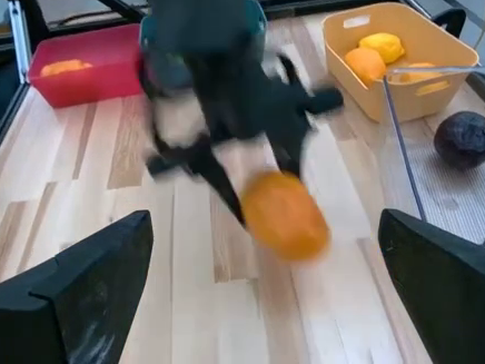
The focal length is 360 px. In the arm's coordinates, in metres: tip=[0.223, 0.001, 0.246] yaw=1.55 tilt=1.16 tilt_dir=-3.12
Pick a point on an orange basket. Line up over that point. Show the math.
Orange basket: pixel (422, 97)
Going straight down, the gripper lands: below the picture
Error right in the picture ≈ 0.209 m
Error up in the picture ≈ 0.325 m
Picture right, in the arm's axes = (cos(yaw), sin(yaw)) = (cos(1.55), sin(1.55)) = (0.021, 1.000)
Picture up, in the arm's axes = (-sin(yaw), cos(yaw)) = (-1.000, 0.021)
Move = error right × picture right + error up × picture up = 0.209 × (0.021, 1.000) + 0.325 × (-1.000, 0.021) = (-0.321, 0.216) m
Goal = tip + move = (0.223, 0.001) + (-0.321, 0.216) = (-0.098, 0.217) m
Length of the move = √((-0.321)² + 0.216²) = 0.387 m
Lined up to begin with (within 0.02 m)? 0.387 ≥ 0.02, so no
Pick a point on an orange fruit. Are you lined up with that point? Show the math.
Orange fruit: pixel (286, 223)
Going straight down, the gripper lands: below the picture
Error right in the picture ≈ 0.018 m
Error up in the picture ≈ 0.120 m
Picture right, in the arm's axes = (cos(yaw), sin(yaw)) = (cos(1.55), sin(1.55)) = (0.021, 1.000)
Picture up, in the arm's axes = (-sin(yaw), cos(yaw)) = (-1.000, 0.021)
Move = error right × picture right + error up × picture up = 0.018 × (0.021, 1.000) + 0.120 × (-1.000, 0.021) = (-0.120, 0.021) m
Goal = tip + move = (0.223, 0.001) + (-0.120, 0.021) = (0.103, 0.022) m
Length of the move = √((-0.120)² + 0.021²) = 0.122 m
Lined up (within 0.02 m)? 0.122 ≥ 0.02, so no
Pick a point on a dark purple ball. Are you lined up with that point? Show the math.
Dark purple ball: pixel (464, 140)
Going straight down, the gripper lands: below the picture
Error right in the picture ≈ 0.227 m
Error up in the picture ≈ 0.244 m
Picture right, in the arm's axes = (cos(yaw), sin(yaw)) = (cos(1.55), sin(1.55)) = (0.021, 1.000)
Picture up, in the arm's axes = (-sin(yaw), cos(yaw)) = (-1.000, 0.021)
Move = error right × picture right + error up × picture up = 0.227 × (0.021, 1.000) + 0.244 × (-1.000, 0.021) = (-0.239, 0.232) m
Goal = tip + move = (0.223, 0.001) + (-0.239, 0.232) = (-0.016, 0.233) m
Length of the move = √((-0.239)² + 0.232²) = 0.333 m
Lined up (within 0.02 m)? 0.333 ≥ 0.02, so no
